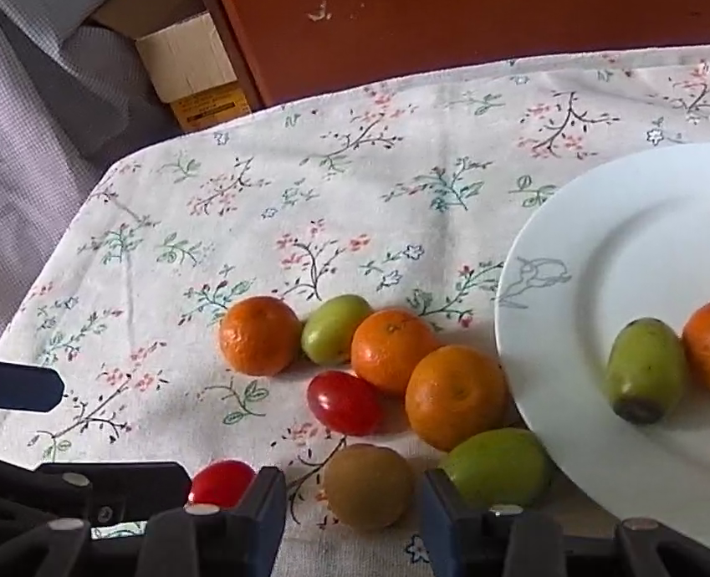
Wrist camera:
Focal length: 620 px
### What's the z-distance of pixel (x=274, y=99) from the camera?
40.9cm

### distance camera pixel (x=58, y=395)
23.3cm

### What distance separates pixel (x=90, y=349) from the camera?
30.0cm

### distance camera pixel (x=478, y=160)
31.9cm

